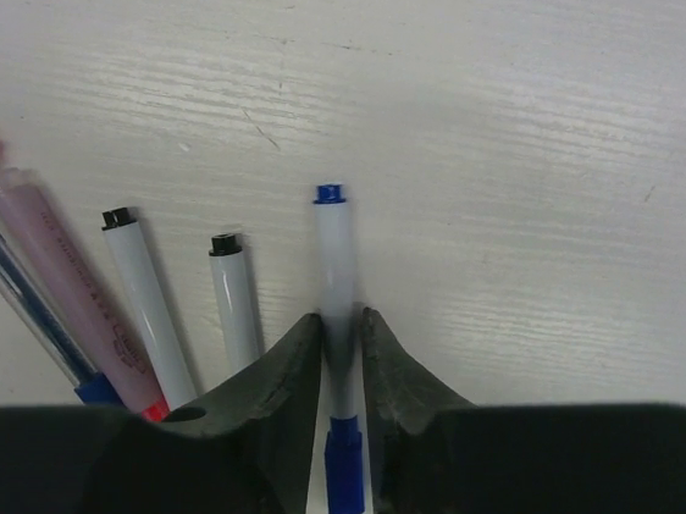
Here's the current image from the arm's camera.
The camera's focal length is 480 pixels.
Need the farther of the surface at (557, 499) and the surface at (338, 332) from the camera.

surface at (338, 332)

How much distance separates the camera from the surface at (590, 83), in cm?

13.1

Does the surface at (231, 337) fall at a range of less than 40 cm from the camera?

yes

